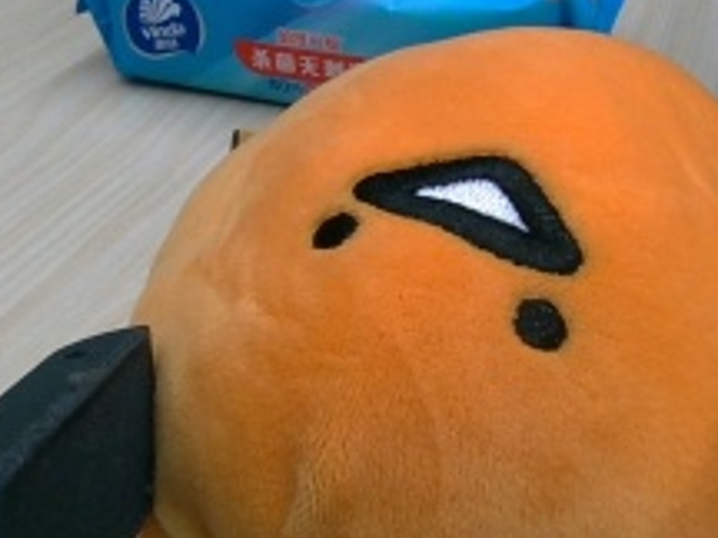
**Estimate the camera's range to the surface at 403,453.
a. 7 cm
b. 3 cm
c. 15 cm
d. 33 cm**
a

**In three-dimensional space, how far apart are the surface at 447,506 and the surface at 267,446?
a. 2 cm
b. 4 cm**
a

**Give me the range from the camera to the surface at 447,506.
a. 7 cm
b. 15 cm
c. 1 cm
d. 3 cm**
a

